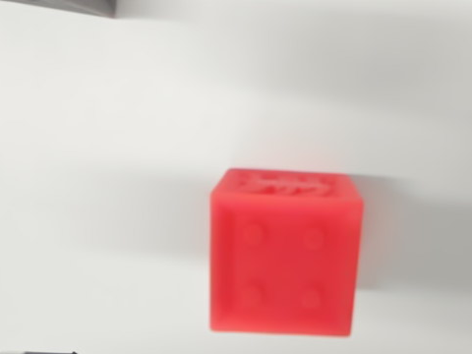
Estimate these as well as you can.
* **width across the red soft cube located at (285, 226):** 0.053 metres
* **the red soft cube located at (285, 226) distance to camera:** 0.176 metres
